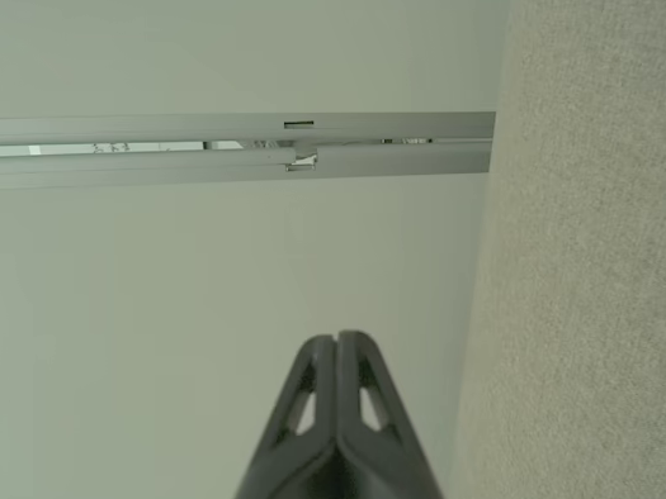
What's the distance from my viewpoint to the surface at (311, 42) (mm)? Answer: Around 652 millimetres.
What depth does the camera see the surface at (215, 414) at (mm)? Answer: Around 794 millimetres.
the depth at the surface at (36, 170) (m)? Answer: Around 0.645 metres.
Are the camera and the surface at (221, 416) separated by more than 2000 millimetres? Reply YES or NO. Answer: NO.
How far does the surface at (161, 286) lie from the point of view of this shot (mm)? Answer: Around 720 millimetres.
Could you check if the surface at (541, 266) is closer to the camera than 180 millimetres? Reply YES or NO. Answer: NO.
